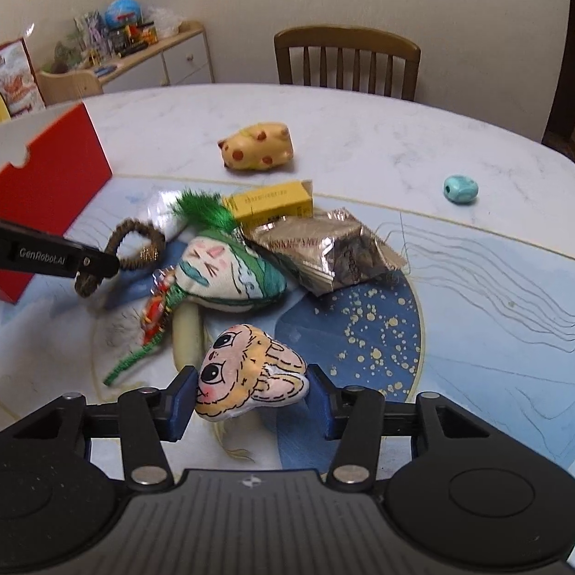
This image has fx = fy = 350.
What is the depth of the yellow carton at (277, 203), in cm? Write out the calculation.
Real size ≈ 6.6 cm
Endpoints: (233, 215), (312, 194)
Apparent size = √((312 − 233)² + (215 − 194)²) = 82 px
Distance = focal length × real size ÷ apparent size = 350 × 6.6 ÷ 82 = 28.2 cm
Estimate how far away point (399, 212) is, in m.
0.290
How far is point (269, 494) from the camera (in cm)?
5.2
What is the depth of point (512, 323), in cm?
20.7
